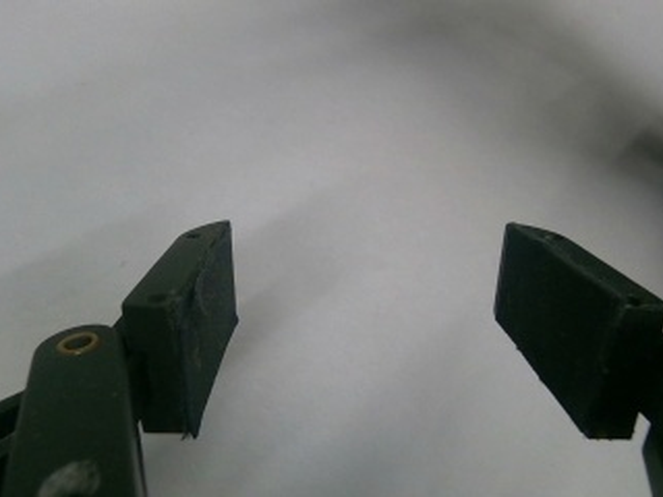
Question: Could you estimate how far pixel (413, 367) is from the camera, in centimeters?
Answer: It's about 15.3 cm away.

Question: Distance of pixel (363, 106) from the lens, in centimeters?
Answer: Somewhere near 19.5 cm.

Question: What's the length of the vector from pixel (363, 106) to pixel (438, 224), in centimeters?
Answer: Straight line: 6.1 cm.

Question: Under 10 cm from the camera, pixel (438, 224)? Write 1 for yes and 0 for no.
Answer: 0

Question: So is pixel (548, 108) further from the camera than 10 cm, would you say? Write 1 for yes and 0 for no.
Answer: 1

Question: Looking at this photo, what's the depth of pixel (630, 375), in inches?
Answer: Somewhere near 2.9 in.

